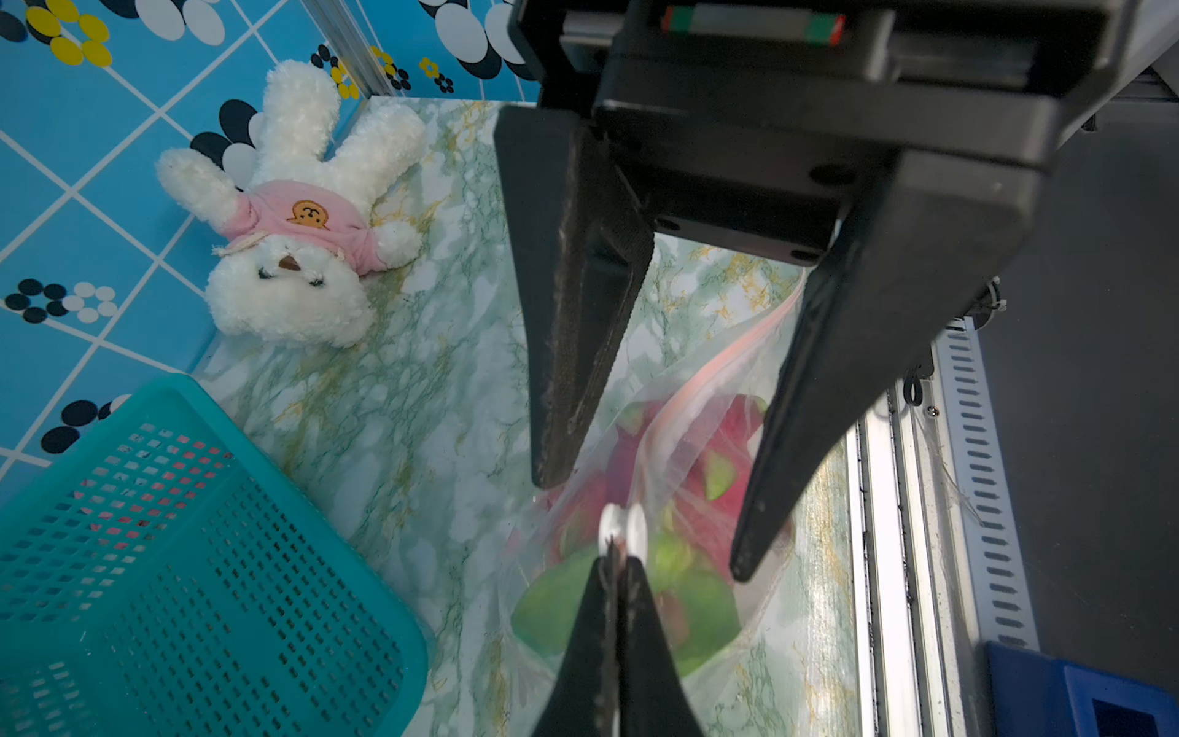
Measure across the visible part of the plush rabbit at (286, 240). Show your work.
Actual span ≈ 30.8 cm
Opposite edges: (282, 340), (295, 61)
Span in the image = √((295 − 282)² + (340 − 61)²) = 279 px
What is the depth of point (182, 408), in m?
0.361
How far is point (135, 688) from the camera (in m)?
0.346
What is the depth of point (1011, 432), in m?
0.371
